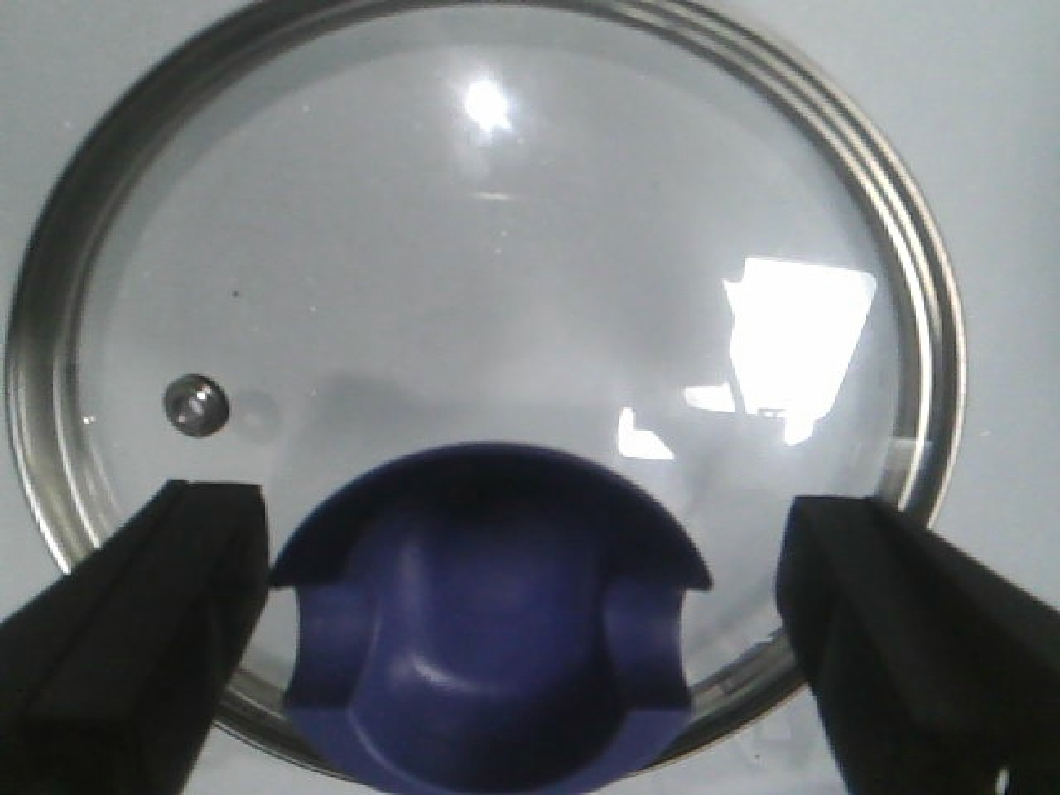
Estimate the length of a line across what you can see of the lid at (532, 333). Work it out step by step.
Actual size ~ 16.9 cm
Edge pixels: (59, 185), (949, 464)
Apparent size = sqrt((949 - 59)**2 + (464 - 185)**2) = 933 px
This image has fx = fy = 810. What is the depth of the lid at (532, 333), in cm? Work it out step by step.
Depth = focal length * actual size / apparent size = 810 * 16.9 / 933 = 14.7 cm
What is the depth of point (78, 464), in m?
0.158
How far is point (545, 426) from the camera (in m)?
0.162
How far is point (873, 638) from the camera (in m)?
0.080
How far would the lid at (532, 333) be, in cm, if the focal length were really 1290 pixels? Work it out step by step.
Depth = focal length * actual size / apparent size = 1290 * 16.9 / 933 = 23.4 cm
